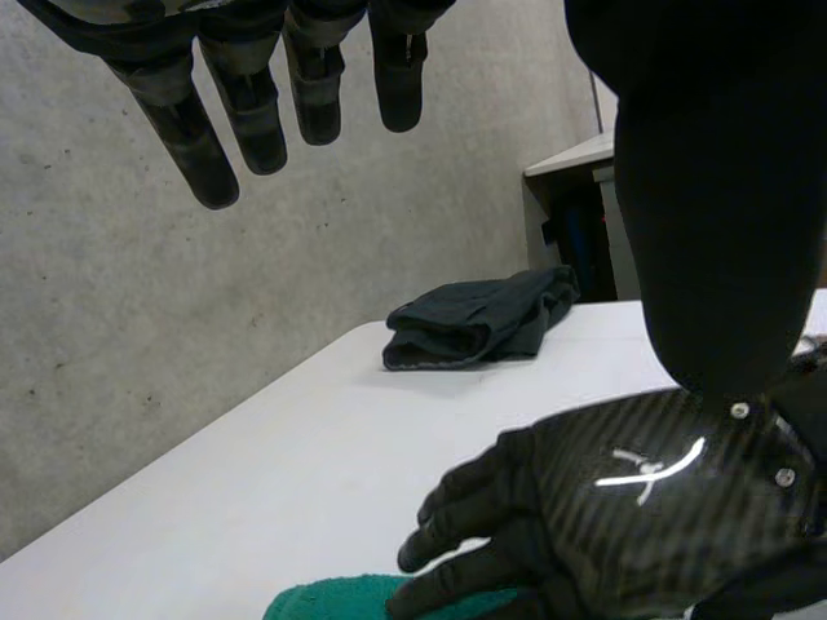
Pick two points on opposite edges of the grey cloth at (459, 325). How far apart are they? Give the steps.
Actual span ≈ 25.6 cm
Edge pixels: (394, 336), (569, 307)
Apparent span = √((569 − 394)² + (336 − 307)²) = 177 px
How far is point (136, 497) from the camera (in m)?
0.591
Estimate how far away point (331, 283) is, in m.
0.978
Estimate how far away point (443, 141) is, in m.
1.348
